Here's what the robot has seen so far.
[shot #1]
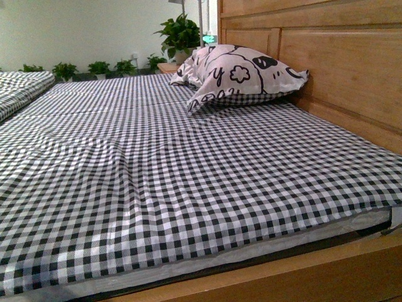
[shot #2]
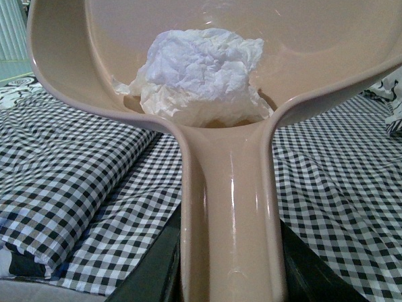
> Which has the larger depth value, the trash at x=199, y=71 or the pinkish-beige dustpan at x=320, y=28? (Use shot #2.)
the pinkish-beige dustpan
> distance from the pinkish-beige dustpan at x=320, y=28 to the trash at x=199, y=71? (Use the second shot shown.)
8.9 centimetres
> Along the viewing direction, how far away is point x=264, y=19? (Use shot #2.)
17.2 centimetres
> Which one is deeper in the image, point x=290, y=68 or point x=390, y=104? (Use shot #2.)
point x=390, y=104
